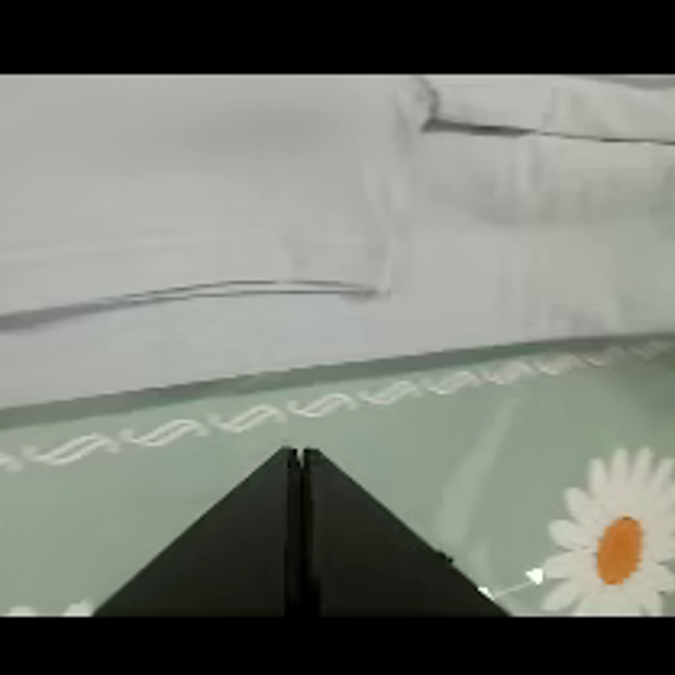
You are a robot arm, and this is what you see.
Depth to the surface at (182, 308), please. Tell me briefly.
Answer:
That's 29.3 cm.
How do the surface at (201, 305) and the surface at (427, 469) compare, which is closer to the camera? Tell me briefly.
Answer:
Should be the surface at (201, 305).
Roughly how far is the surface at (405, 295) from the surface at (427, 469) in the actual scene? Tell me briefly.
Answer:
They're about 8.3 cm apart.
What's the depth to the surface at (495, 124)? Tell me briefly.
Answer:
I'd estimate 36.0 cm.
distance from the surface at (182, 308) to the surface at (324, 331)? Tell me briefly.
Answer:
Approximately 6.3 cm.
